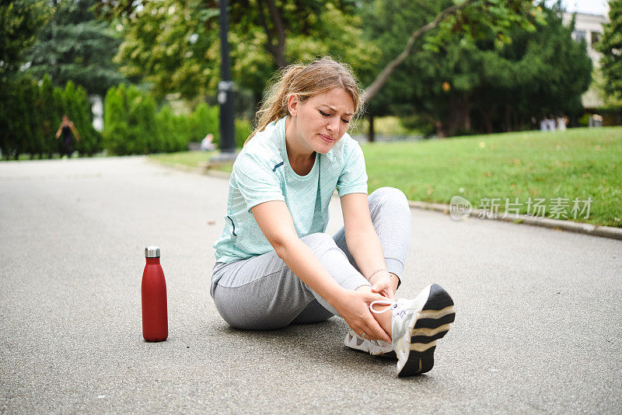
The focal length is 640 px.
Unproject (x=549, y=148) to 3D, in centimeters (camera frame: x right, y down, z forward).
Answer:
(510, -127, 1362)

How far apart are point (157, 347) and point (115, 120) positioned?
26.6m

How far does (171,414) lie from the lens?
7.70ft

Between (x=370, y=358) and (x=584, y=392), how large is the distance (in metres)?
0.91

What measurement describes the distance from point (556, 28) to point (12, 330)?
1428 inches

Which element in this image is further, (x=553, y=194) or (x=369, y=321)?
(x=553, y=194)

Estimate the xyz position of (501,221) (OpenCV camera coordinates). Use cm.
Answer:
(227, 17, 755)

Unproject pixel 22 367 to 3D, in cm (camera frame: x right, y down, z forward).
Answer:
(-132, 73, 292)

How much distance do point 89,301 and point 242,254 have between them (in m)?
1.51

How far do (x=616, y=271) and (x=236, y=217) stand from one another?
10.6ft

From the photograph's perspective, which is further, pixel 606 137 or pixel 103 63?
pixel 103 63

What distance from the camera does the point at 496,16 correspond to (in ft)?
53.6

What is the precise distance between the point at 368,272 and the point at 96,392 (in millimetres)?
1253

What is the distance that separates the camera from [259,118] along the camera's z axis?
11.5ft

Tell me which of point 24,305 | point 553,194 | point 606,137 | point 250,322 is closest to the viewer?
point 250,322

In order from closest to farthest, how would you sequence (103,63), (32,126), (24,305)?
(24,305)
(32,126)
(103,63)

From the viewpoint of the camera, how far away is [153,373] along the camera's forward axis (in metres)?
2.80

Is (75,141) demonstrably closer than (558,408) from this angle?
No

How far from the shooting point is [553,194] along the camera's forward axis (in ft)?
26.7

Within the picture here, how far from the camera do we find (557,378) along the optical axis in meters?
2.67

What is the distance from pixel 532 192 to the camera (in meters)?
8.49

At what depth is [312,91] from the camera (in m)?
2.85

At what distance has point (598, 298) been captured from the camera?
13.4 ft
